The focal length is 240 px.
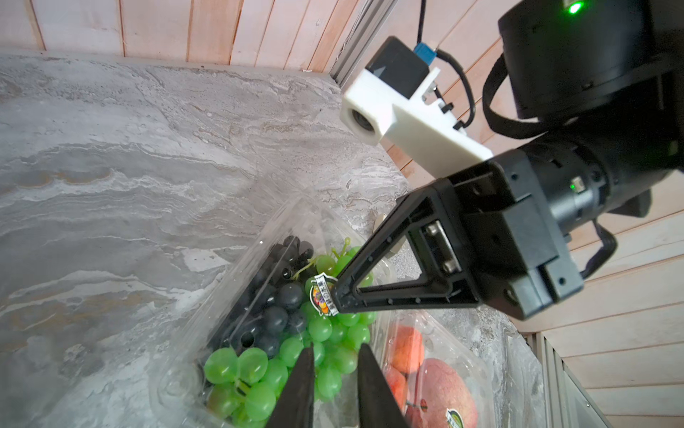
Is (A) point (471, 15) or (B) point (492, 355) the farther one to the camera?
(A) point (471, 15)

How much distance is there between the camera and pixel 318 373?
0.170 metres

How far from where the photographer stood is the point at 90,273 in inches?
6.39

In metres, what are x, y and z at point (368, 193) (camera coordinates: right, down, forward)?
(0.053, -0.039, 0.391)

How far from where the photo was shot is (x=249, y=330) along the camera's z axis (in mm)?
163

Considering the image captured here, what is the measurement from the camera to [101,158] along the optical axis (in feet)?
0.647

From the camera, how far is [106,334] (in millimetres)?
153

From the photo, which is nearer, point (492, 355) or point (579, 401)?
point (492, 355)

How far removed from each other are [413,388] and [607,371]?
0.574 meters

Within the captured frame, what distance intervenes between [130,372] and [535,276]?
23.3 centimetres

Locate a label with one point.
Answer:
(454, 418)

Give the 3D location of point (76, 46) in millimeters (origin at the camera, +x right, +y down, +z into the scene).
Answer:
(-262, -164, 242)

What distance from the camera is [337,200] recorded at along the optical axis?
0.339 metres

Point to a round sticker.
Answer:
[321, 299]

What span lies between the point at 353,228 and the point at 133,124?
258mm

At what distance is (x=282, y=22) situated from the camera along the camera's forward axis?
1.235ft

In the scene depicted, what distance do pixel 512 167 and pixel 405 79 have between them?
68 millimetres

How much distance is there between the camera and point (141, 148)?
8.60 inches

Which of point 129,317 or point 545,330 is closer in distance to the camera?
point 129,317
